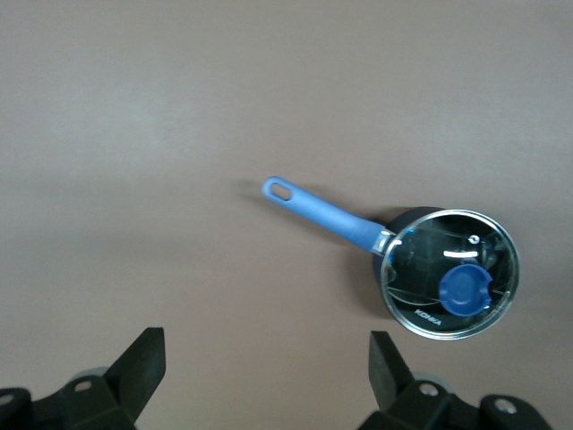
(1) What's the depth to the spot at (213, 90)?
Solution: Looks like 0.494 m.
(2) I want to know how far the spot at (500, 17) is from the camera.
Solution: Maybe 0.464 m.
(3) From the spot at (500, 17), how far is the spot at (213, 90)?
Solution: Somewhere around 0.404 m.
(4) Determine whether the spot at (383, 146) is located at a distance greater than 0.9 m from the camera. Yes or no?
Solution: no
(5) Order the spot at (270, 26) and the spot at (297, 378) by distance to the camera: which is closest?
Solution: The spot at (270, 26).
